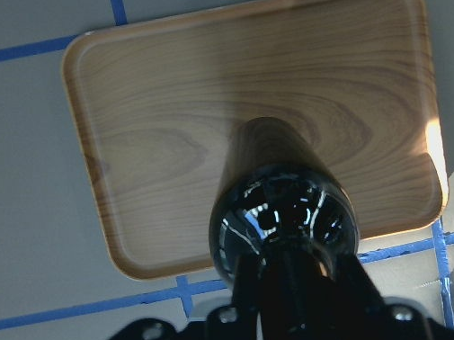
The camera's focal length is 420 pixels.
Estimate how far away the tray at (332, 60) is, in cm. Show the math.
Actual span ≈ 31.5 cm
Edge pixels: (85, 162), (435, 95)
Apparent span = √((435 − 85)² + (162 − 95)²) = 356 px
Depth = focal length × actual span / apparent span = 420 × 31.5 / 356 = 37.2 cm
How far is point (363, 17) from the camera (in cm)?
35.6
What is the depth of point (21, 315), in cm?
39.2
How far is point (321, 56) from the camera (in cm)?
36.1
